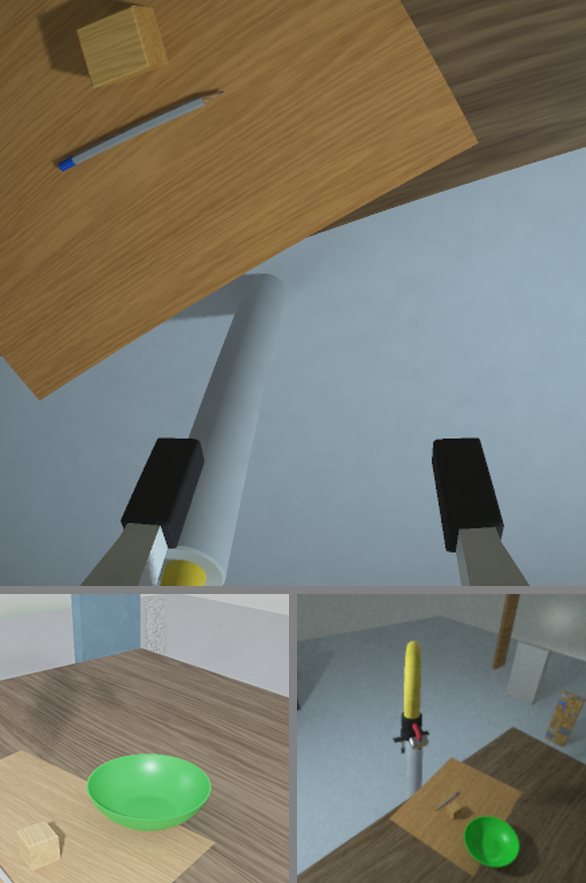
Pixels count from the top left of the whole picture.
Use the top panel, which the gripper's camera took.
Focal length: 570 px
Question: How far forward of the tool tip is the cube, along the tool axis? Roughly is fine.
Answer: 26 cm

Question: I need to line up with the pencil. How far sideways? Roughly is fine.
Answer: 15 cm left

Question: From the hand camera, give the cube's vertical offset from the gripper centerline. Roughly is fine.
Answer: 10 cm up

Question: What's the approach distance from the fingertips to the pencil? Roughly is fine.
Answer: 29 cm

